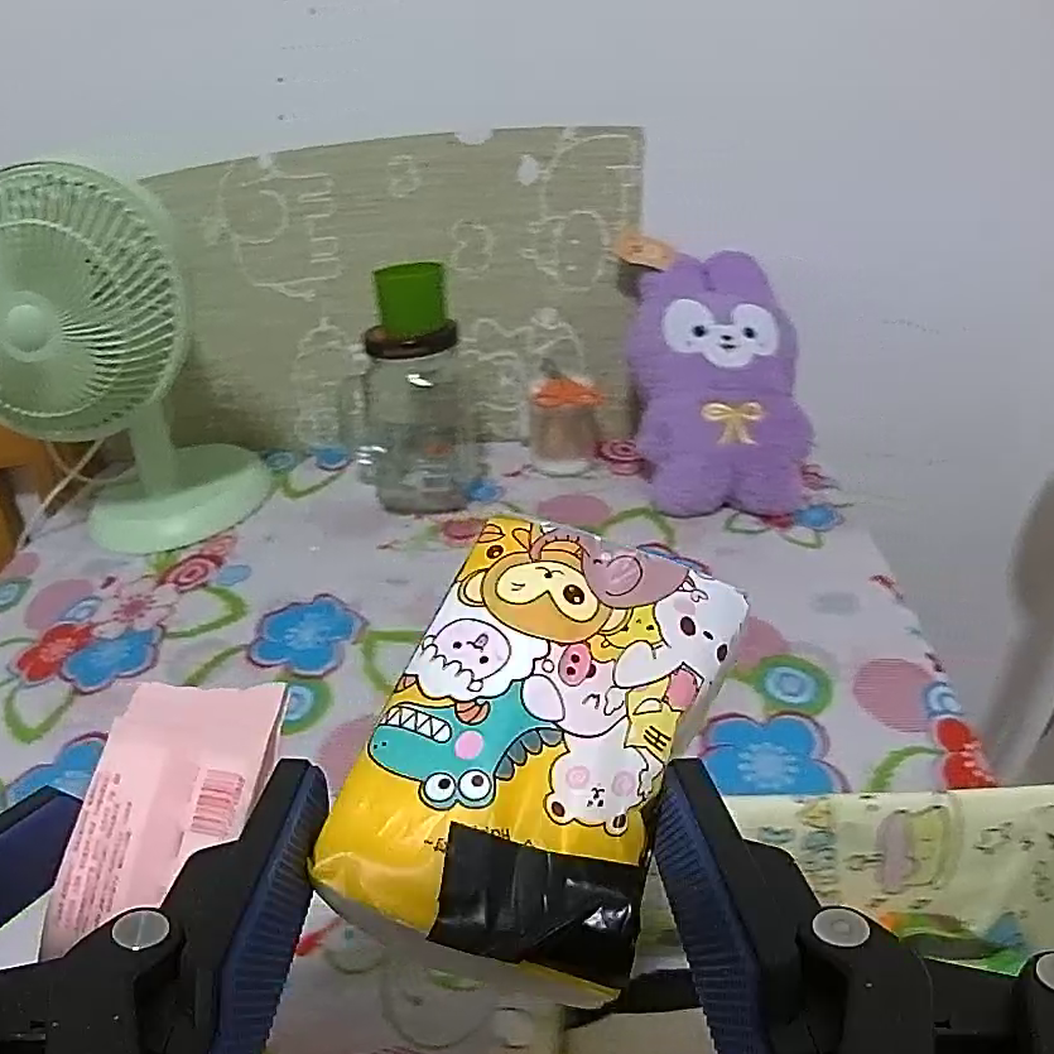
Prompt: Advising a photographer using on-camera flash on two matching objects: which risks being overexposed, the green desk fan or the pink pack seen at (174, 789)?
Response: the pink pack

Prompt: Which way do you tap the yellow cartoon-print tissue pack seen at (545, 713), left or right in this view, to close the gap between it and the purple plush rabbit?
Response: right

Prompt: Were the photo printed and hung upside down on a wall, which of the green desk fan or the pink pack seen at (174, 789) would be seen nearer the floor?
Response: the green desk fan

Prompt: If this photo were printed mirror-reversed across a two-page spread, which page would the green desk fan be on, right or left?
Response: right

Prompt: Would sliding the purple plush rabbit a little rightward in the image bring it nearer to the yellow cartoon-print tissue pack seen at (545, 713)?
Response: no

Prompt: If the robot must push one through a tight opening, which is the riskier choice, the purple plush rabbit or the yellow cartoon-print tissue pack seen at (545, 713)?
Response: the purple plush rabbit

